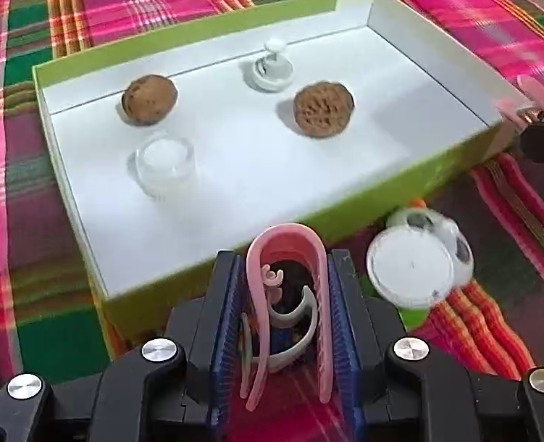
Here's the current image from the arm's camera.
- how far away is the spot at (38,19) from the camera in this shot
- 29.1cm
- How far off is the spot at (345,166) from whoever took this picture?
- 22.5cm
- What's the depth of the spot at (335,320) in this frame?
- 9.8cm
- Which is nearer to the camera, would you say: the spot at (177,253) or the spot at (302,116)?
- The spot at (177,253)
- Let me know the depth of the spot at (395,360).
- 7.8cm
